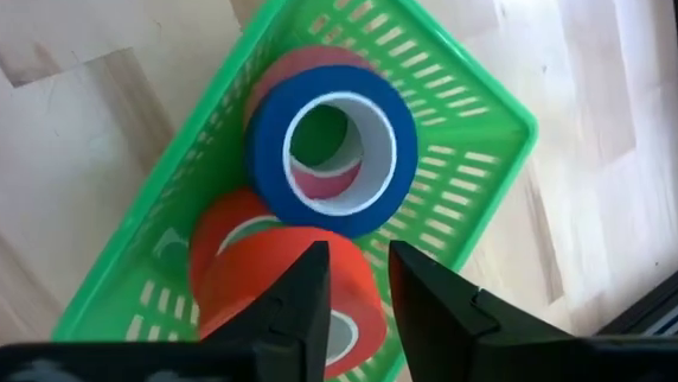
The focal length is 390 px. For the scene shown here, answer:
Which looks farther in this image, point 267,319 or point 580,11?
point 580,11

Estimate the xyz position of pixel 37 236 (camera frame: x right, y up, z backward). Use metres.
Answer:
(-0.119, -0.018, -0.148)

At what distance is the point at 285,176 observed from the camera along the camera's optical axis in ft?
0.41

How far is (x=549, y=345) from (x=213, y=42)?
160 mm

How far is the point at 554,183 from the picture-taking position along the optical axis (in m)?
0.24

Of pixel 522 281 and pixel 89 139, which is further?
pixel 522 281

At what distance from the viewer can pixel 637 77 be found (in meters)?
0.25

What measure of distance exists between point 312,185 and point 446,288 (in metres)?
0.07

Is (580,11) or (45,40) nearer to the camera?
(45,40)

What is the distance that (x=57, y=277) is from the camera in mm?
152

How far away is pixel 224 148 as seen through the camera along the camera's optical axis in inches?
6.36

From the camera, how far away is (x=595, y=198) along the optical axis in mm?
257

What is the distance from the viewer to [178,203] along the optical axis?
161mm

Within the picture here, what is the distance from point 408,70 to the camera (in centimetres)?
16.4

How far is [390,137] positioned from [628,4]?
0.701 feet

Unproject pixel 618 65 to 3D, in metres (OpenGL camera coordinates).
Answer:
(0.176, 0.079, -0.246)

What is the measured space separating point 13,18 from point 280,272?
0.13 metres

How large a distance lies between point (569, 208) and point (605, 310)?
0.09 meters

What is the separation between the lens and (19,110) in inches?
5.52

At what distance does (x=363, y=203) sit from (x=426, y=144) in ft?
0.22

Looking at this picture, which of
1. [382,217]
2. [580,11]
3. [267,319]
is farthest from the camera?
[580,11]

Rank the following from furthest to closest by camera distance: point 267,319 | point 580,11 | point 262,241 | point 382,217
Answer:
1. point 580,11
2. point 382,217
3. point 262,241
4. point 267,319

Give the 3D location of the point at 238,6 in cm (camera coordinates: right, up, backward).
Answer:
(-4.2, 7.7, -16.2)
